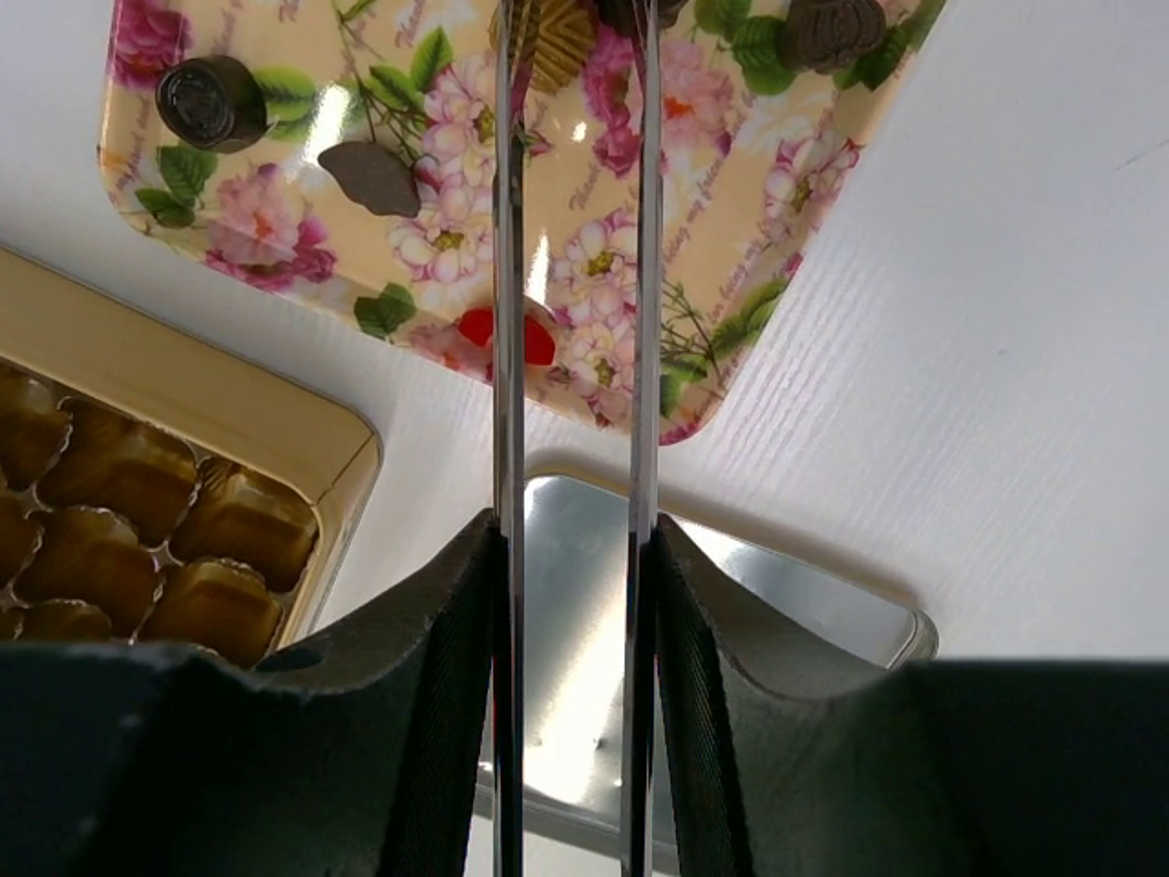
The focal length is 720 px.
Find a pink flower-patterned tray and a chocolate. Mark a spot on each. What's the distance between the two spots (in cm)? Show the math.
Pink flower-patterned tray: at (764, 141), depth ≈ 21.9 cm
Chocolate: at (209, 99), depth ≈ 20.9 cm
Offset across the image ≈ 16.6 cm
Depth offset = 21.9 - 20.9 = 1.0 cm
Total distance = √(offset across the image² + depth offset²) = √(16.6² + 1.0²) = 16.6 cm
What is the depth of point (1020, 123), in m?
0.215
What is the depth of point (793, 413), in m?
0.257
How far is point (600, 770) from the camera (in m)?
0.334
